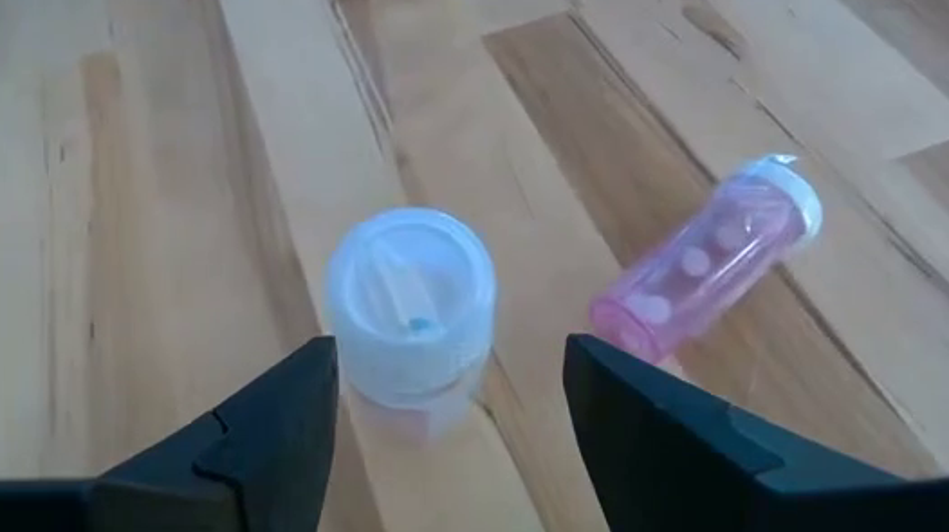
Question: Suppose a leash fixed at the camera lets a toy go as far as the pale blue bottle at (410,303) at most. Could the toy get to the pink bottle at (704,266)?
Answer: no

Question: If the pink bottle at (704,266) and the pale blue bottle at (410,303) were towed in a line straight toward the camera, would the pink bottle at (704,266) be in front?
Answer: no

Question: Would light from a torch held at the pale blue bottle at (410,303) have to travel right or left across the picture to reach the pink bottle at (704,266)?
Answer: right

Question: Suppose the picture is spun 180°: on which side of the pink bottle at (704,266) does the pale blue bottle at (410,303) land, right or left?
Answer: right

